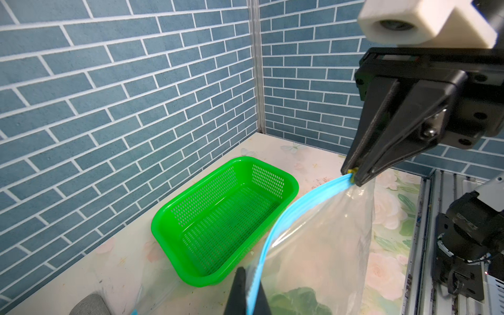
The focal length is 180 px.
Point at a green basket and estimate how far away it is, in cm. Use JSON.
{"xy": [217, 225], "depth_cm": 53.4}
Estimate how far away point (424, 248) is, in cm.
42.8
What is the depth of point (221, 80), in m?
0.717
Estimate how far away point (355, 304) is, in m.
0.360
